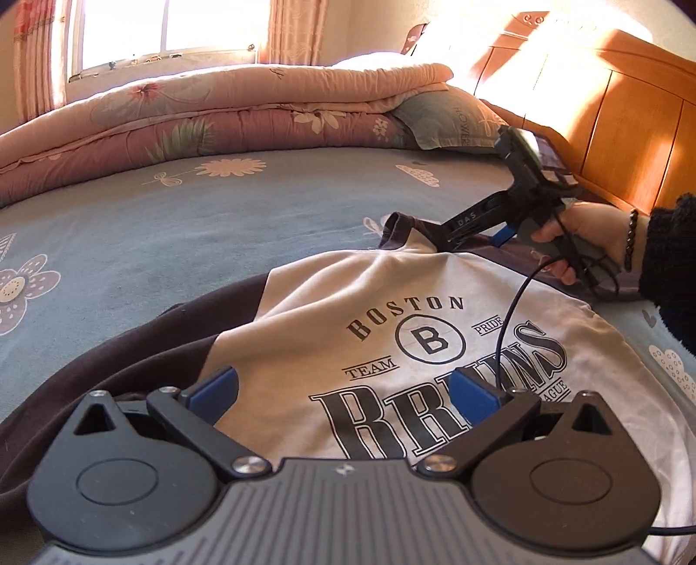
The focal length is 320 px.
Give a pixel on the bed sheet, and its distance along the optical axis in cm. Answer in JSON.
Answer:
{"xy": [218, 217], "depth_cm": 41.5}

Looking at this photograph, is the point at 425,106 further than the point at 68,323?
Yes

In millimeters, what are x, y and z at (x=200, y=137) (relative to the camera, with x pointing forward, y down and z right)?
(650, -371, -342)

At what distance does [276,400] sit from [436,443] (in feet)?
0.350

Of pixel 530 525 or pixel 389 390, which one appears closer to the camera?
pixel 530 525

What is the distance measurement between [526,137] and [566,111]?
0.797 m

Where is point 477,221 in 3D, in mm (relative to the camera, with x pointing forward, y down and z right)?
(334, -81, 148)

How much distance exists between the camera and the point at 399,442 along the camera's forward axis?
0.613 ft

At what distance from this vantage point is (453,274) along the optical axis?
0.348m

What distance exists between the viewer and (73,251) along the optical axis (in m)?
0.323

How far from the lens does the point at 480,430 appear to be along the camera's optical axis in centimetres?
7.2

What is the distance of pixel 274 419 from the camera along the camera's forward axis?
186 millimetres

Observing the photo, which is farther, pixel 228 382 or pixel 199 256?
pixel 199 256

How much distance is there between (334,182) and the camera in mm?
558

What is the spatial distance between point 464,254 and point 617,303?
0.835 feet

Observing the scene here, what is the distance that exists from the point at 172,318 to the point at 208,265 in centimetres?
11.6

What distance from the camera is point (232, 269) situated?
32.6 centimetres

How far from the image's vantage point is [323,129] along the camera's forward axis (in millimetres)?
766
